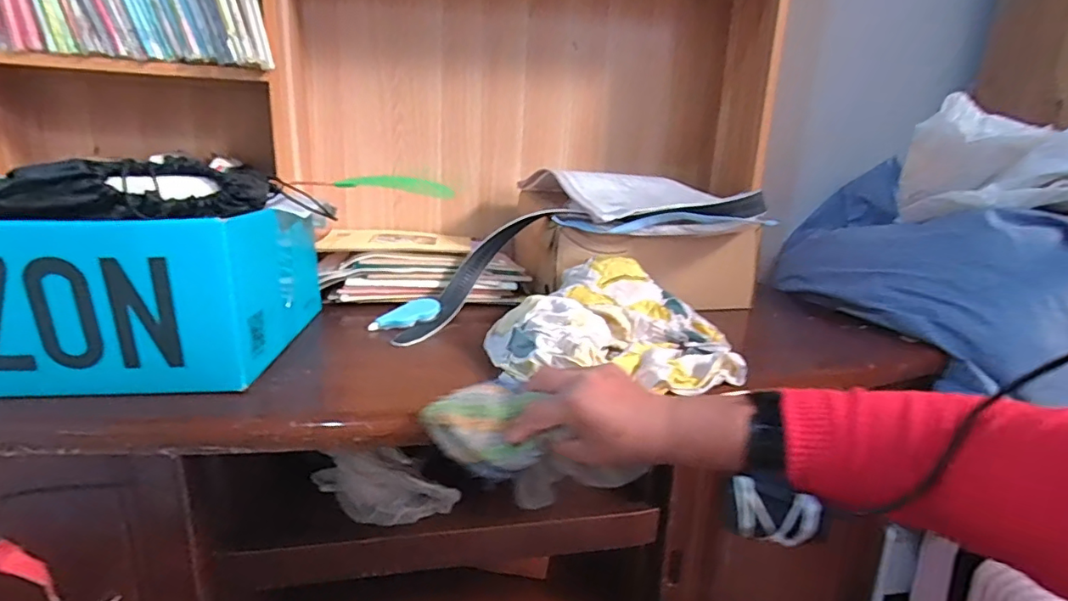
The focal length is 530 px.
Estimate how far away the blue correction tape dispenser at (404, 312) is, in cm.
71.9
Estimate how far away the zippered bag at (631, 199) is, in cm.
83.5
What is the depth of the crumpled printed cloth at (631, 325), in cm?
60.3
